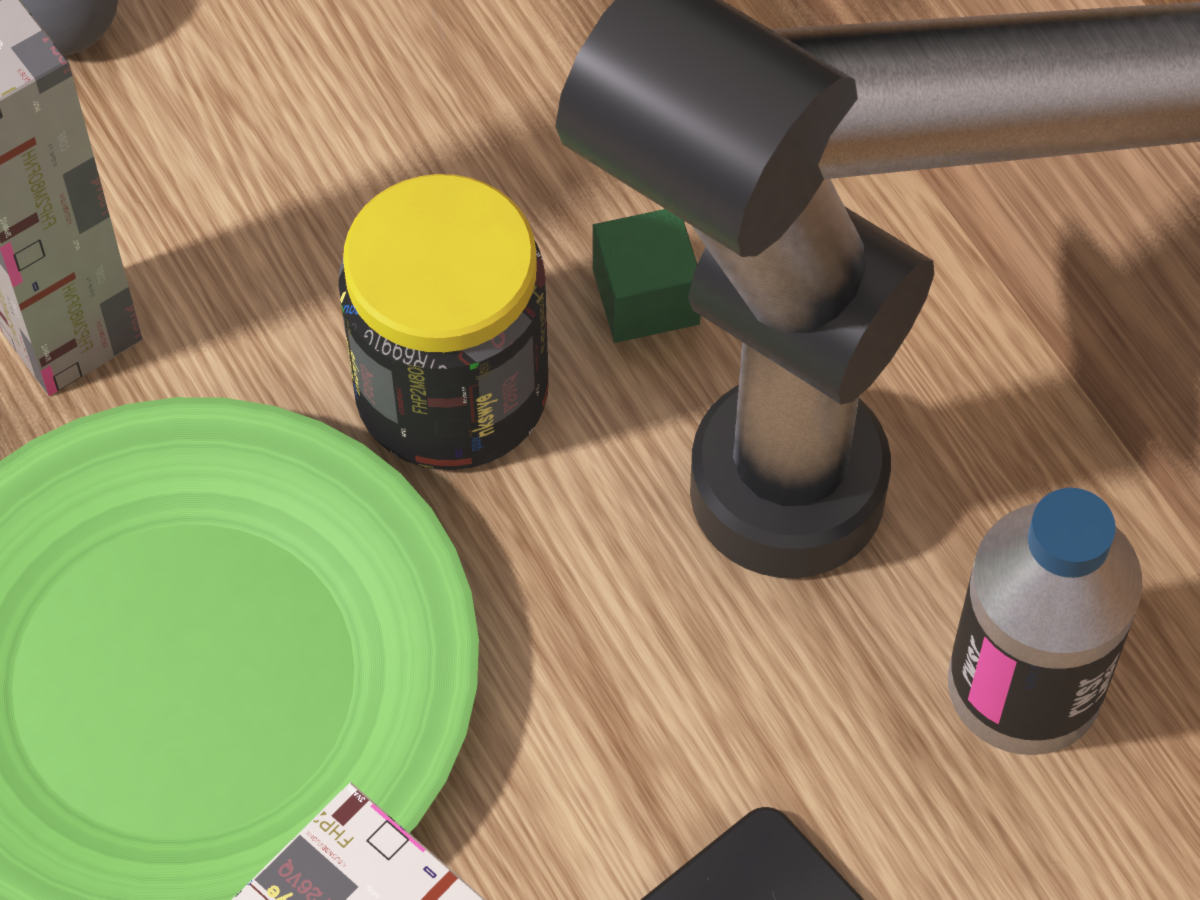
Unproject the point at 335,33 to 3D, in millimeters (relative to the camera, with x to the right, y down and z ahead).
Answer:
(-119, -188, 1365)

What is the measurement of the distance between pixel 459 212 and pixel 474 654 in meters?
0.174

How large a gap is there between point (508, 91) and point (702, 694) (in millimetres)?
304

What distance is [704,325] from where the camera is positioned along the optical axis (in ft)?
4.240

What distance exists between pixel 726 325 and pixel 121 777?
0.304 metres

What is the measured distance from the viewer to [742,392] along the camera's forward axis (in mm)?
1167

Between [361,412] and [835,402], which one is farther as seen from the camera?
[361,412]

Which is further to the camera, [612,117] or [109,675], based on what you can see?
[109,675]

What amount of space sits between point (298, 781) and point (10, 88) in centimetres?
29.2

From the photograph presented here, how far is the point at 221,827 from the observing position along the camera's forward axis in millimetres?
1181

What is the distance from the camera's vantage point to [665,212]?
1.275 meters

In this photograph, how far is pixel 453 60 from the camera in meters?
1.358

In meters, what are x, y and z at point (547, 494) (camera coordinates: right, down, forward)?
(-0.022, 0.018, 1.254)

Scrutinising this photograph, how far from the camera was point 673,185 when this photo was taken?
2.904ft

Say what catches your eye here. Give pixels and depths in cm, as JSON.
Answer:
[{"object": "jar", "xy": [445, 321], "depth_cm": 116.5}, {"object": "bottle", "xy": [1044, 623], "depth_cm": 110.8}]

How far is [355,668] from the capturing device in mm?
1212

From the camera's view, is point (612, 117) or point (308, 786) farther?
point (308, 786)

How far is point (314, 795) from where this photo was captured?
3.885ft
